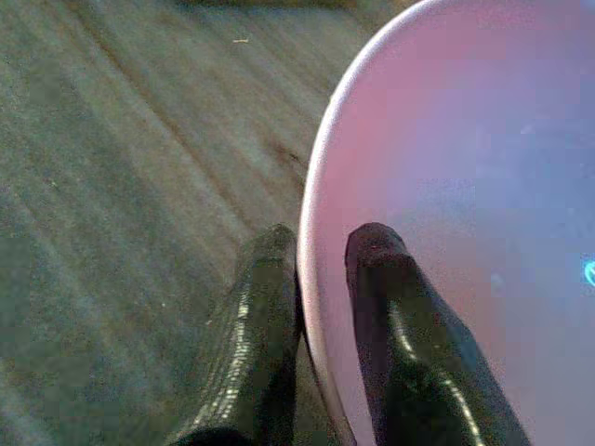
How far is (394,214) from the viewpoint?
123mm

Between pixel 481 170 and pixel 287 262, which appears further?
pixel 481 170

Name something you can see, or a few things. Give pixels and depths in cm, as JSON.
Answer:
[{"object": "purple bowl", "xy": [464, 167], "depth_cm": 13.0}]

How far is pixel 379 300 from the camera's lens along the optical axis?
0.07m

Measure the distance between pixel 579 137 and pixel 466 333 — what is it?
10.9cm

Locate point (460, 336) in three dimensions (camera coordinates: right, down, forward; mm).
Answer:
(27, 20, 62)

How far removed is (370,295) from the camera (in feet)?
0.24

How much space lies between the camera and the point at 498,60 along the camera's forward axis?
0.12m

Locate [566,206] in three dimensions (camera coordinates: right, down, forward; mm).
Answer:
(98, -3, 136)

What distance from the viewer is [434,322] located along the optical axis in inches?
2.48

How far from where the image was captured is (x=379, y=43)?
96 millimetres

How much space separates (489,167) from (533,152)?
1.7 centimetres

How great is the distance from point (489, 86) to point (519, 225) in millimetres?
50

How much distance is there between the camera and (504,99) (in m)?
0.13

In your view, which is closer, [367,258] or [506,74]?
[367,258]

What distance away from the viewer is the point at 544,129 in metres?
0.13

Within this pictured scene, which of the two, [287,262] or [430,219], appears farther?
[430,219]

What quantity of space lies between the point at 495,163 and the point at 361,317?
0.09 meters
